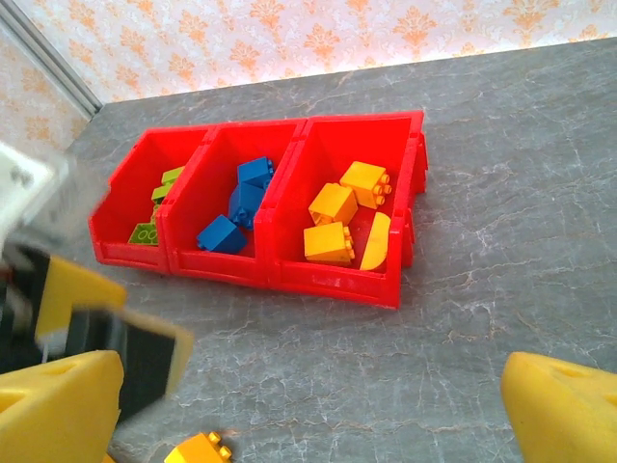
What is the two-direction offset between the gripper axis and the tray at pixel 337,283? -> To line the gripper up with the tray at pixel 337,283 in its own frame, it should move 2.1 cm to the right and 10.7 cm down.
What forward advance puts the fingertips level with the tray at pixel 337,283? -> Counting only the direction the gripper points, the tray at pixel 337,283 is ahead of the jaw tips by 19.6 cm.
